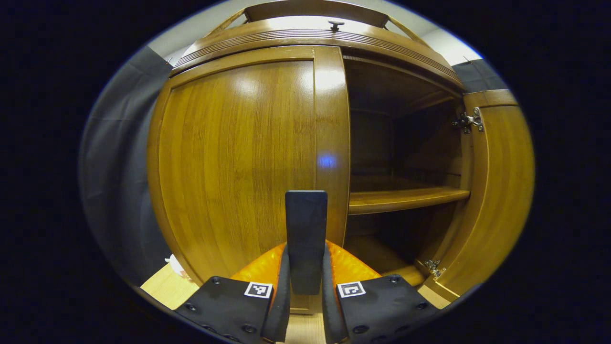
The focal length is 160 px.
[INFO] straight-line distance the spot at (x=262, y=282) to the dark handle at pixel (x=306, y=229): 5.5 cm
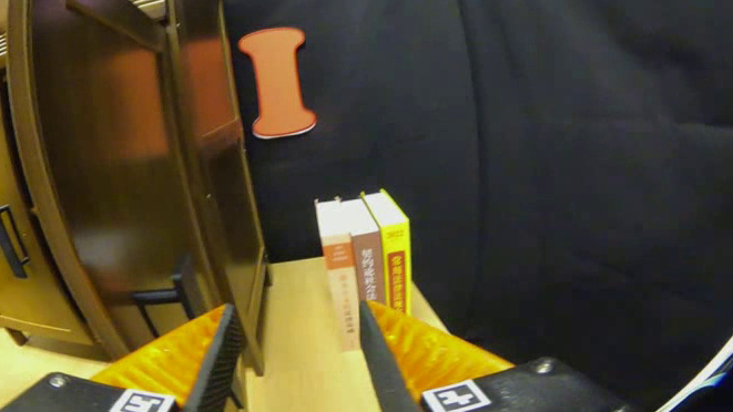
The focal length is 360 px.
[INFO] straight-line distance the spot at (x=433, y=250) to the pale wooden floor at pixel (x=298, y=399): 73.2 cm
